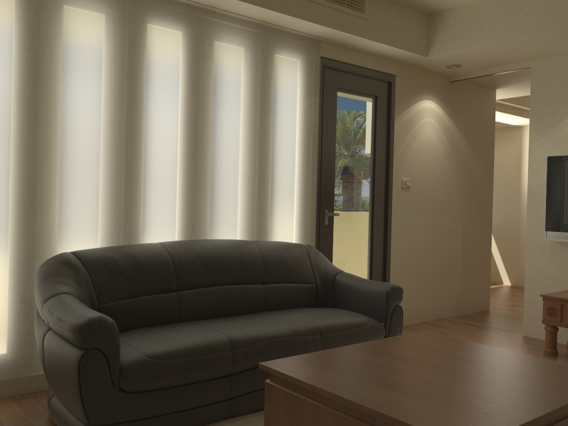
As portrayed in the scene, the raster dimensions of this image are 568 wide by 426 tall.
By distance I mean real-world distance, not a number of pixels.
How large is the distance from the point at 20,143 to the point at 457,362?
2.69 m

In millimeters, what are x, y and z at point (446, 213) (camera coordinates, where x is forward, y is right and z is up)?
(5997, 1745, -3)

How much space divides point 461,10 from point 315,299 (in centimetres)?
289

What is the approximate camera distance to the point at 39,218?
3.34 metres

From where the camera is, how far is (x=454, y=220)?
610 centimetres

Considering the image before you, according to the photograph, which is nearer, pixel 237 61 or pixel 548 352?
pixel 237 61

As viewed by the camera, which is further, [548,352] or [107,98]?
[548,352]

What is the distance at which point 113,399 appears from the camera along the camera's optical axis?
2.60m

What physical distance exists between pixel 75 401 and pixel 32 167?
4.83ft

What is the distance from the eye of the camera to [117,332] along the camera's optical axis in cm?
261

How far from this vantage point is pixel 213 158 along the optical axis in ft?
13.5

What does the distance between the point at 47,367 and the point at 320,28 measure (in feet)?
10.4

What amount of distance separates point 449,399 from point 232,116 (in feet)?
9.04

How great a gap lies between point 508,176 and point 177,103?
6578 mm

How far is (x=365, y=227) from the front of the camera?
528 cm

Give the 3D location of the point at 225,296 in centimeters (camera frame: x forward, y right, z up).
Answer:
(367, -39, -55)

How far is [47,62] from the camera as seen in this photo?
11.0 ft

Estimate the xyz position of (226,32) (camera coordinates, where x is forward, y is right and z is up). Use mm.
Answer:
(4146, -432, 1354)

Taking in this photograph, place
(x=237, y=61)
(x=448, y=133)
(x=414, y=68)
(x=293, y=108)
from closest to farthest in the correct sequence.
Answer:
(x=237, y=61), (x=293, y=108), (x=414, y=68), (x=448, y=133)

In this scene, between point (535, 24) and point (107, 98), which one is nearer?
point (107, 98)

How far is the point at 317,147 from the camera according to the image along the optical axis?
476cm

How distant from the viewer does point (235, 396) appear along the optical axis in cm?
306

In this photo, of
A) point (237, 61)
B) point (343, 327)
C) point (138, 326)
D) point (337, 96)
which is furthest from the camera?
point (337, 96)
